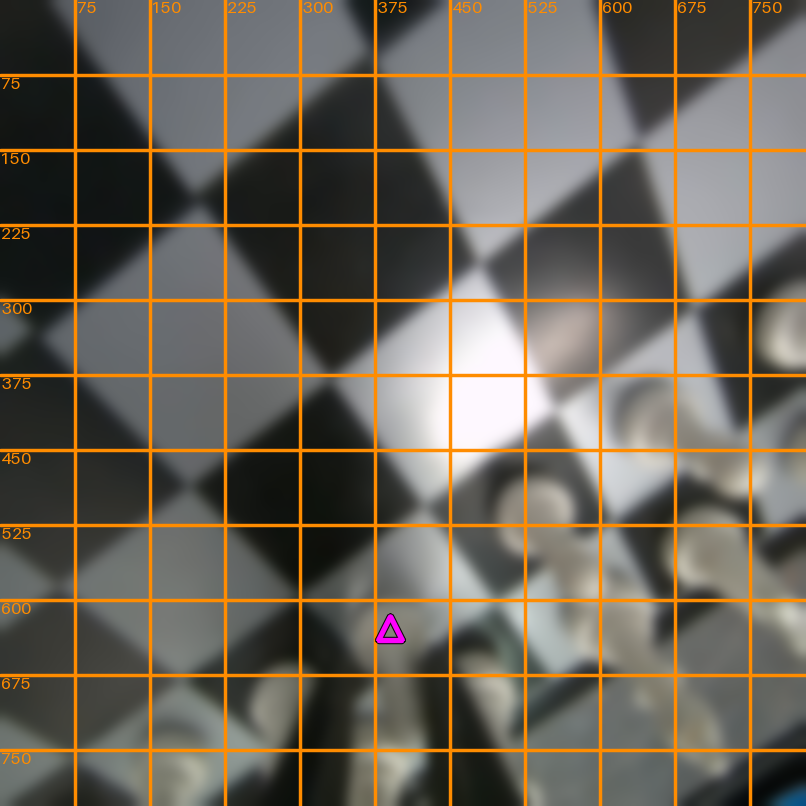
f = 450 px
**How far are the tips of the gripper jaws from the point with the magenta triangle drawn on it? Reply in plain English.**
From the end effector fingertips to the point with the magenta triangle drawn on it it is 0.3 in.

